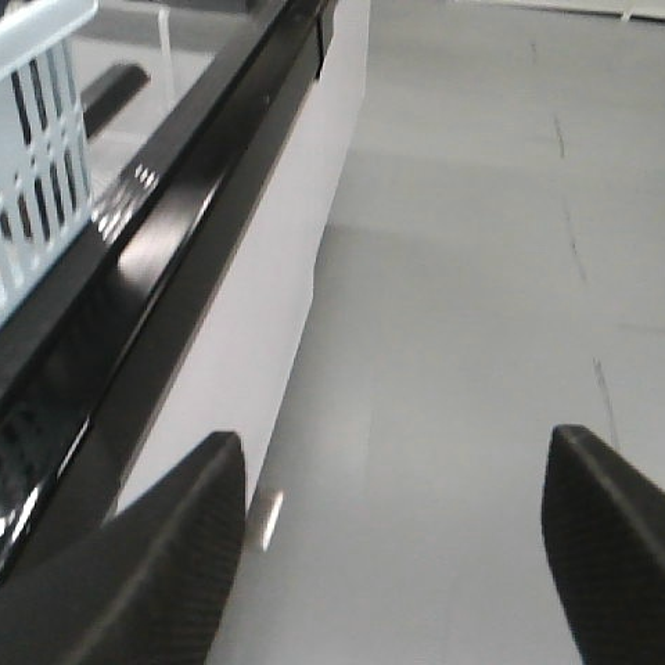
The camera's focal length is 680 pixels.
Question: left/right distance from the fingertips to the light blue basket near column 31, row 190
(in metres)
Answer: 0.182 to the left

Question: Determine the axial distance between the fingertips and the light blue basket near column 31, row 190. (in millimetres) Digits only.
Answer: 246

